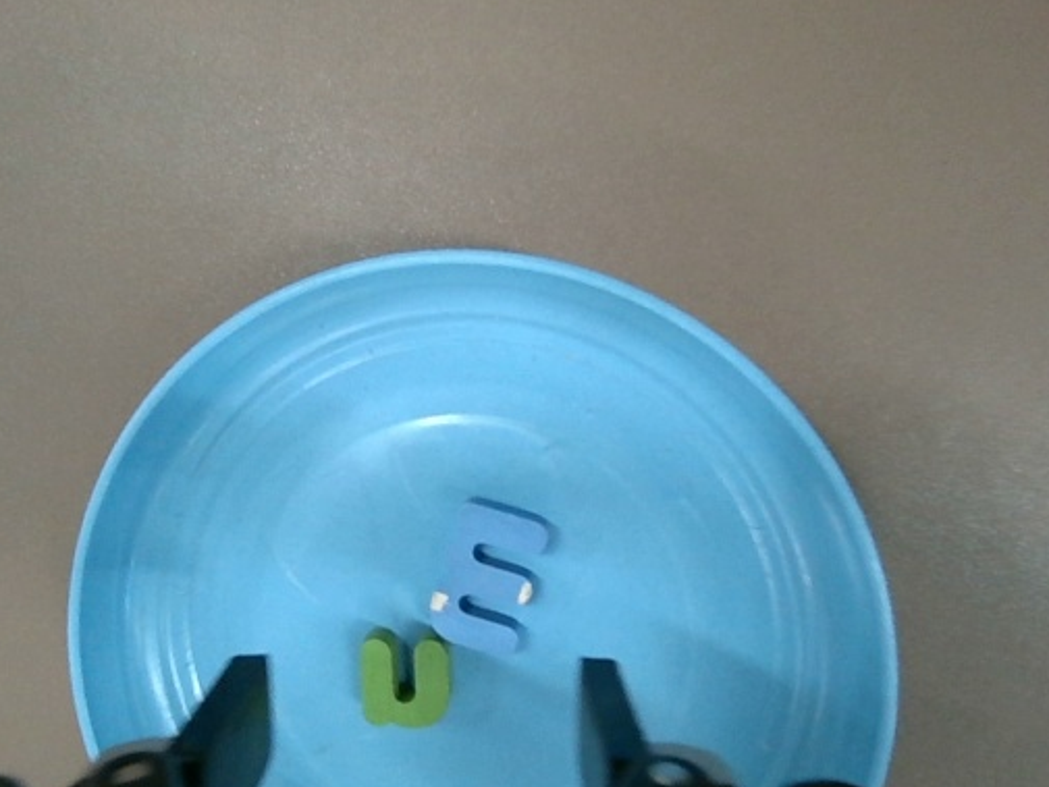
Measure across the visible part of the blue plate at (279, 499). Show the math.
True span ≈ 19.2 cm
Opposite edges: (79, 710), (828, 453)
Span in the image = sqrt((828 - 79)^2 + (710 - 453)^2) = 792 px
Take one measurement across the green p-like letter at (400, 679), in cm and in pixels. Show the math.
True span ≈ 2.3 cm
Opposite edges: (362, 679), (449, 679)
Span in the image = 449 - 362 = 87 px
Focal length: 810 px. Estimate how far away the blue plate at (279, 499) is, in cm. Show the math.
Depth = focal length * true span / span in the image = 810 * 19.2 / 792 = 19.6 cm
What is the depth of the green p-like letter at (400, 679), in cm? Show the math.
Depth = focal length * true span / span in the image = 810 * 2.3 / 87 = 21.4 cm
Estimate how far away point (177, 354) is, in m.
0.219
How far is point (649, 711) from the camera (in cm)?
20.5
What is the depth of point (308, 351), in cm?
20.0
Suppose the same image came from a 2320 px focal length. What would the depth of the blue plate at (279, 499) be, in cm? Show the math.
Depth = focal length * true span / span in the image = 2320 * 19.2 / 792 = 56.2 cm
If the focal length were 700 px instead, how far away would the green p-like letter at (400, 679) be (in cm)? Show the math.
Depth = focal length * true span / span in the image = 700 * 2.3 / 87 = 18.5 cm
